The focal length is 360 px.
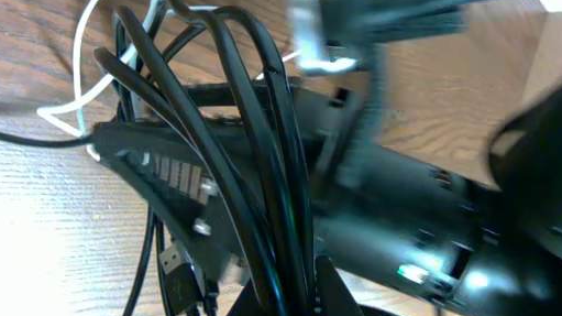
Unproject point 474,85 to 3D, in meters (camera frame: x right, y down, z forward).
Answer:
(0.340, -0.127, 0.607)

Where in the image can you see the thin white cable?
(78, 62)

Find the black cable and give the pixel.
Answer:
(155, 242)

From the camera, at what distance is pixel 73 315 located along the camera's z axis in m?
0.28

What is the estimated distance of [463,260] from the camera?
126mm

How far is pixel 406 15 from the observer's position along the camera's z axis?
3.94 inches

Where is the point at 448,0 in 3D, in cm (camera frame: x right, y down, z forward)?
(4.8, -4.5, 9.8)

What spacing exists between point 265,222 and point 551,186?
0.288 feet

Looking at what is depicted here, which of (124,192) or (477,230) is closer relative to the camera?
(477,230)

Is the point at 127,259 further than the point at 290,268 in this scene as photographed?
Yes

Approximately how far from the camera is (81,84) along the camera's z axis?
0.776 ft

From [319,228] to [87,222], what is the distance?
20.4 centimetres

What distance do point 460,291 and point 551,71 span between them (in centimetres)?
84.9

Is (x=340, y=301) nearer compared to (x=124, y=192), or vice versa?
(x=340, y=301)

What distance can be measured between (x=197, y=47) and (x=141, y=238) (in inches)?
6.23

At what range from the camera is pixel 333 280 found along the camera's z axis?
0.08m

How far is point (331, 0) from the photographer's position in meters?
0.10

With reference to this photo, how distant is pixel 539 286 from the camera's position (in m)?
0.12

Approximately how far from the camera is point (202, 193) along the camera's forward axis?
13.5 cm
